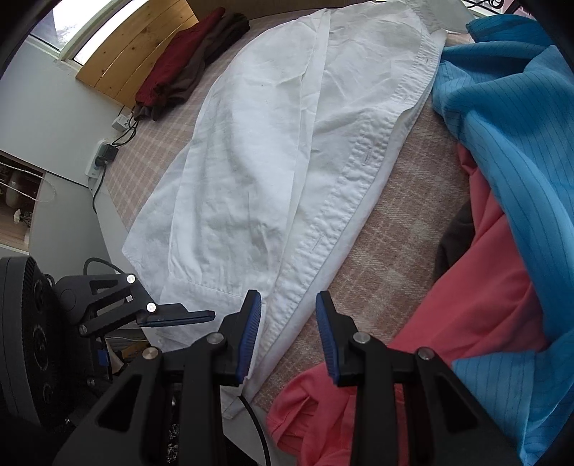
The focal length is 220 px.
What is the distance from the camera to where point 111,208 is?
349mm

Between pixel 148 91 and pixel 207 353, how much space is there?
19.69 inches

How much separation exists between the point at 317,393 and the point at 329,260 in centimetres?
9.7

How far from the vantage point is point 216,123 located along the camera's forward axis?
0.194 metres

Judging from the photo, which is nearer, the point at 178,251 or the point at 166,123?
the point at 178,251

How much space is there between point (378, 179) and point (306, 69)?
0.139 metres

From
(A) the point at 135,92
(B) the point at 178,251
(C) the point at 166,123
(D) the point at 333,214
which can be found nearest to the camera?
(D) the point at 333,214

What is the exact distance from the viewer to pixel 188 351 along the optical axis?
6.7 centimetres

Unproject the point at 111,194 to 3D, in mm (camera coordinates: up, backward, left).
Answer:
(97, -371, 397)

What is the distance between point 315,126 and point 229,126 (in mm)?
79

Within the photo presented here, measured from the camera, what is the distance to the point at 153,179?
285 millimetres

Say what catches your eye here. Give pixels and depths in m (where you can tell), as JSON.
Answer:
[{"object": "checked tablecloth", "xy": [395, 222], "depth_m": 0.140}, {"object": "power strip", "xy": [92, 169]}, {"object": "button placket", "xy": [344, 201], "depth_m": 0.155}]

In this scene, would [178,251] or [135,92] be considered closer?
[178,251]

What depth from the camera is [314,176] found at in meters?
0.166

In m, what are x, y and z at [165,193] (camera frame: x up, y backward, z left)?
(0.054, -0.232, 0.147)

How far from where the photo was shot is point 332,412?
109 mm

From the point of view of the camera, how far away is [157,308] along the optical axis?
13.8 centimetres

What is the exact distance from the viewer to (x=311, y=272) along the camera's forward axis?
15.4 cm
